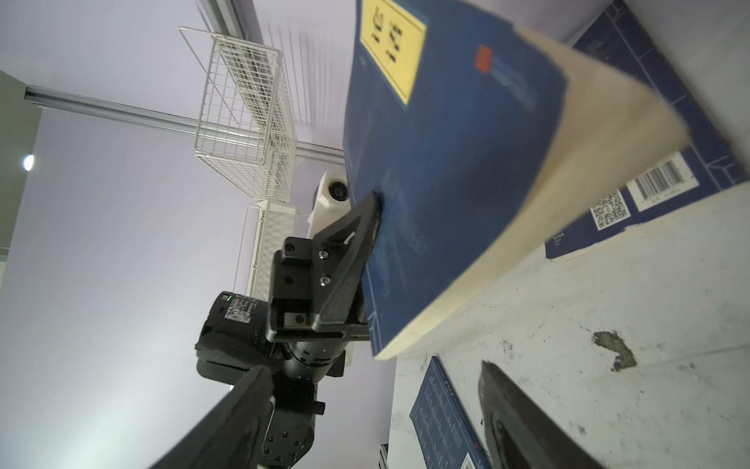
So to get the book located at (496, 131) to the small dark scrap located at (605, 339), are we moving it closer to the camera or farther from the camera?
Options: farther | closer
farther
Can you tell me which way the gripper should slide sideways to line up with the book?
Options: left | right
right
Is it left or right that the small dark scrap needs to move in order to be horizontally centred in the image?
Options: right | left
left
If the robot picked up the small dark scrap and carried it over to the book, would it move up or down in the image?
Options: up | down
up
